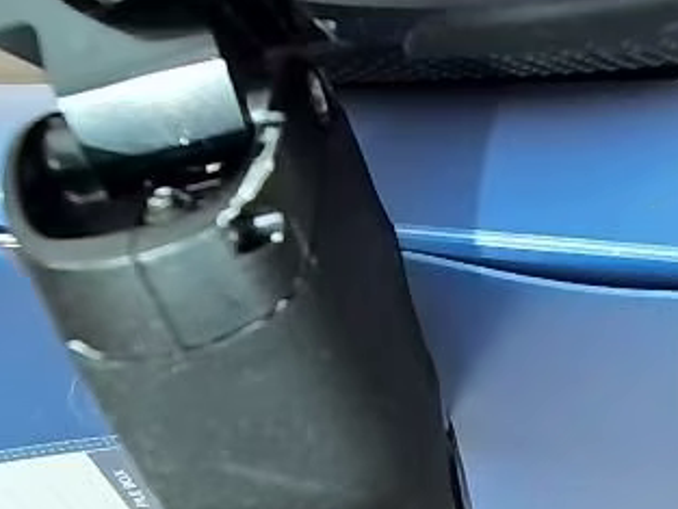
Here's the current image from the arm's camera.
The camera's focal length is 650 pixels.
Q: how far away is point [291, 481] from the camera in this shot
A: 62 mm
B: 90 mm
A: A
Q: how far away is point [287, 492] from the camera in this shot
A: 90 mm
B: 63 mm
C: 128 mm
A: B
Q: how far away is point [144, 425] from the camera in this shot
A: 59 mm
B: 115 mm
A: A
